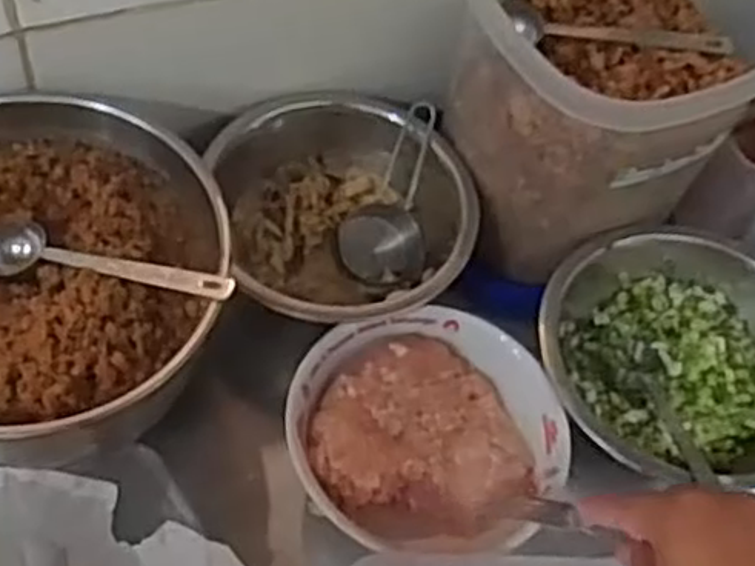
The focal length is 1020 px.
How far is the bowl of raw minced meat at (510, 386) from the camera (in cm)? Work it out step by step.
Opposite edges: (284, 430), (571, 430)
Real span ~ 16.0 cm
Span in the image = 571 - 284 = 287 px
Distance from the camera = focal length * real span / span in the image = 1020 * 16.0 / 287 = 56.9 cm
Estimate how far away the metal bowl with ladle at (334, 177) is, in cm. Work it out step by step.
Opposite edges: (224, 203), (479, 203)
Real span ~ 15.8 cm
Span in the image = 479 - 224 = 255 px
Distance from the camera = focal length * real span / span in the image = 1020 * 15.8 / 255 = 63.2 cm
